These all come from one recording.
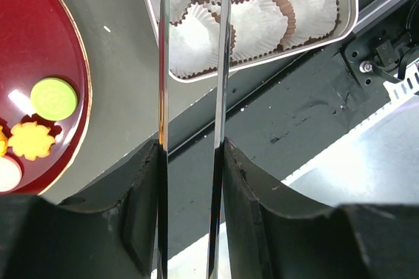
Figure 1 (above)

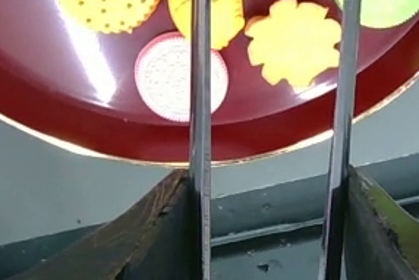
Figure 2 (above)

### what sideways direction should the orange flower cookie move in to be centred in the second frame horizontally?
left

